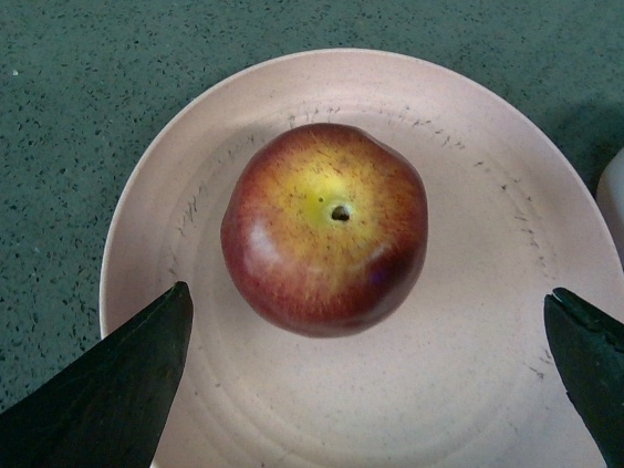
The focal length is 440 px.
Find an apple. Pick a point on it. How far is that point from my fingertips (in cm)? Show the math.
Where the fingertips would meet: at (363, 302), depth ≈ 10.2 cm
Apple: at (326, 227), depth ≈ 13.5 cm
Ahead = object depth − fingertip depth = 13.5 − 10.2 = 3.3 cm
Right of the fingertips ≈ -0.8 cm
Down from the fingertips ≈ -1.6 cm
Total distance = √(ahead² + right² + down²) = √(3.3² + (-0.8)² + (-1.6)²) = 3.8 cm
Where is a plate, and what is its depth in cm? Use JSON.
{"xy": [492, 270], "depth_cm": 21.3}
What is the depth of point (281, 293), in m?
0.14
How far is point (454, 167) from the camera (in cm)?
23.3
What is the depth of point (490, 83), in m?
0.27
